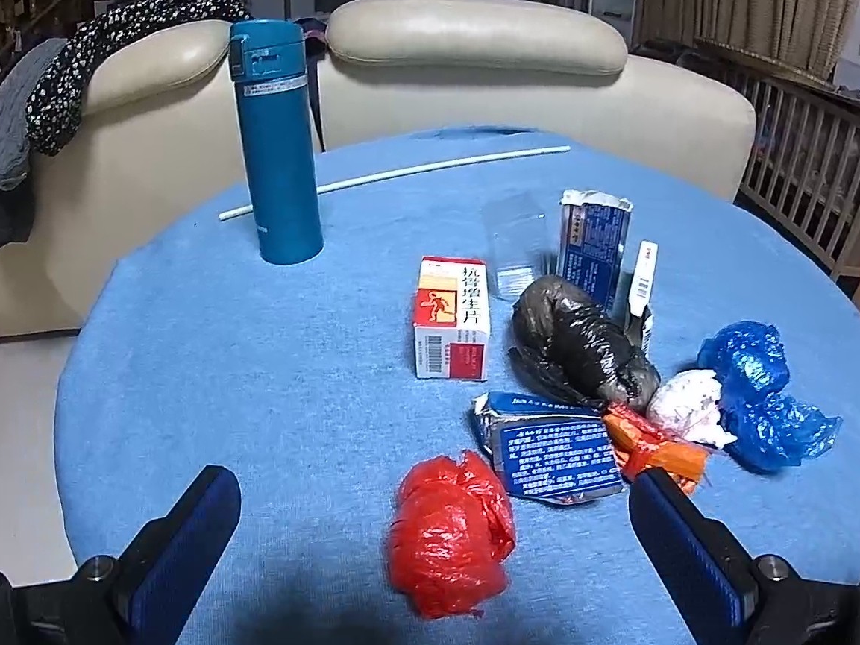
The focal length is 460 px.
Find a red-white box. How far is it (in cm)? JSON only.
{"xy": [451, 316], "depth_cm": 28.8}
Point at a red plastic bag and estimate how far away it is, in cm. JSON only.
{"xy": [451, 542], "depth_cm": 18.0}
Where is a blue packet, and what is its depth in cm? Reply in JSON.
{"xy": [550, 451], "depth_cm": 23.8}
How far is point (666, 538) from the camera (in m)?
0.086
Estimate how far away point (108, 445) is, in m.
0.250
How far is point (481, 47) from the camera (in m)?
0.636
